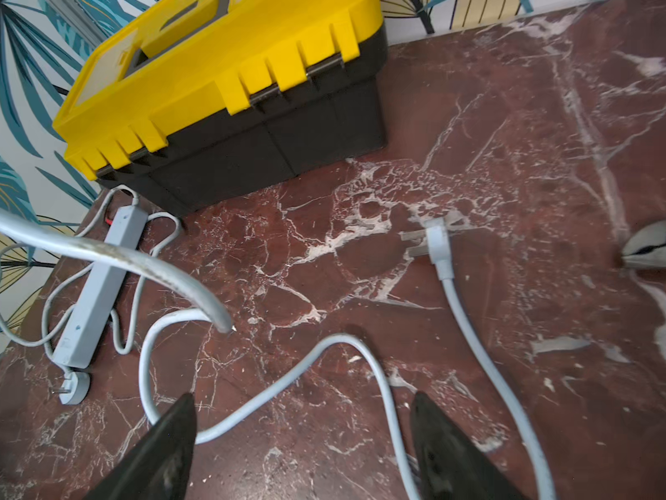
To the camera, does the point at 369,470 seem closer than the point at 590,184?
Yes

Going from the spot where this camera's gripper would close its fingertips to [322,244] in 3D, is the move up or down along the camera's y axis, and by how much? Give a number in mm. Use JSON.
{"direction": "up", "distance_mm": 55}

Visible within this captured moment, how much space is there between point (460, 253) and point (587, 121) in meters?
0.158

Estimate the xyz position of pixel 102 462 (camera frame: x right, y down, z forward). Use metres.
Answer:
(-0.263, 0.225, 0.292)

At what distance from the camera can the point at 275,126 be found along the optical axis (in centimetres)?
28.7

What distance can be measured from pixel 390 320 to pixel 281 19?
0.244 meters

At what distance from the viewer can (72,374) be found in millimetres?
336

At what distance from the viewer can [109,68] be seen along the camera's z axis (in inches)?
10.90

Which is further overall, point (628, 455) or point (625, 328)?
point (625, 328)

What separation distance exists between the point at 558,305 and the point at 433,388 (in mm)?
108

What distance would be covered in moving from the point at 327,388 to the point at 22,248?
0.687 meters

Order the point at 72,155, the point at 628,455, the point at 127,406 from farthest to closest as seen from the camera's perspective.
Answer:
1. the point at 127,406
2. the point at 72,155
3. the point at 628,455

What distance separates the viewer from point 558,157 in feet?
0.892

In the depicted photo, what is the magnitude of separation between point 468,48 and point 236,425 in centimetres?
47.2

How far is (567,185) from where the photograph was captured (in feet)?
0.854

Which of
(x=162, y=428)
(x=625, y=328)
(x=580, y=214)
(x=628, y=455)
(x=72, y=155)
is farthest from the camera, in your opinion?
(x=72, y=155)

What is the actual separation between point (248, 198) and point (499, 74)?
0.325 m

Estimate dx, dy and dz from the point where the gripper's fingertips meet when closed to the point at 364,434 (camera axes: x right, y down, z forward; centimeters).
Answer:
(3.4, 8.9, 13.6)

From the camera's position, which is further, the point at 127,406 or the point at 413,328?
the point at 127,406

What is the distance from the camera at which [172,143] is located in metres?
0.269

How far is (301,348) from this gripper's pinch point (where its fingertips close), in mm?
184

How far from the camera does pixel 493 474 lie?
67 millimetres

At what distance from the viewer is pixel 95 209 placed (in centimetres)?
52.1

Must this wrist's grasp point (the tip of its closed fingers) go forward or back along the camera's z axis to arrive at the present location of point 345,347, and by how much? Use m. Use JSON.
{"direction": "forward", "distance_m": 0.167}

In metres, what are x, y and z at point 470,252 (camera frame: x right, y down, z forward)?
(0.118, 0.002, 0.263)

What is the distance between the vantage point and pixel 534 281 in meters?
0.239

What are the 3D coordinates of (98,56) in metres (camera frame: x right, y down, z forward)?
(-0.290, -0.222, 0.310)
